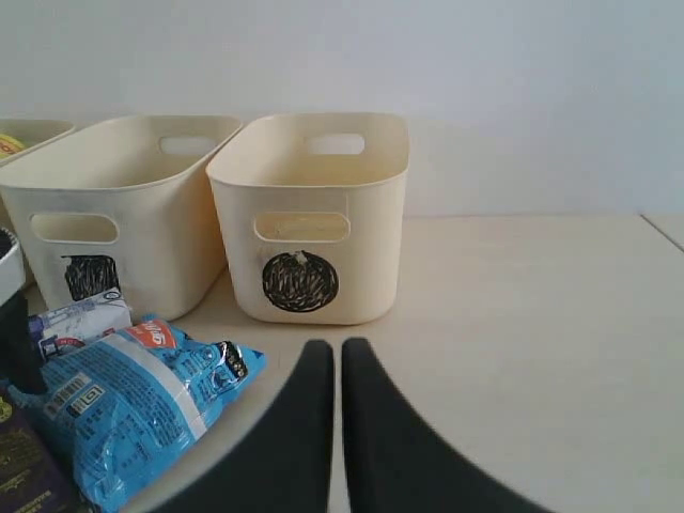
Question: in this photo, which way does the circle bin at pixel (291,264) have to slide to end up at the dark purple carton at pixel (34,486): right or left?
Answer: left

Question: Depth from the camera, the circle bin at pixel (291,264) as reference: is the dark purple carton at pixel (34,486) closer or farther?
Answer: closer

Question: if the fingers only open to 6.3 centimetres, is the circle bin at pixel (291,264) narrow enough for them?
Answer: no

